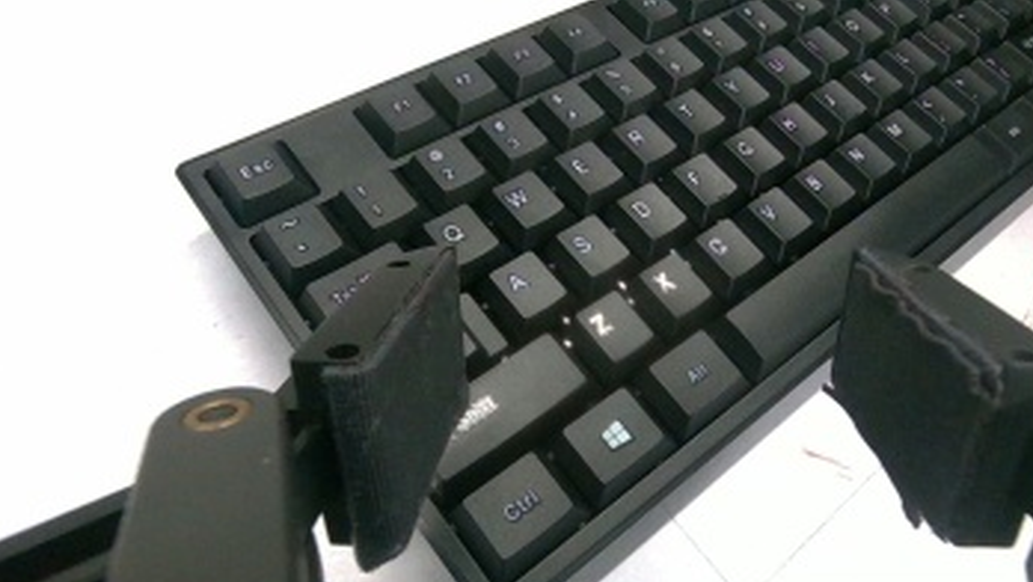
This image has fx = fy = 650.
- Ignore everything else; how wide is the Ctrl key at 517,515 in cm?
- My estimate is 2.0 centimeters.
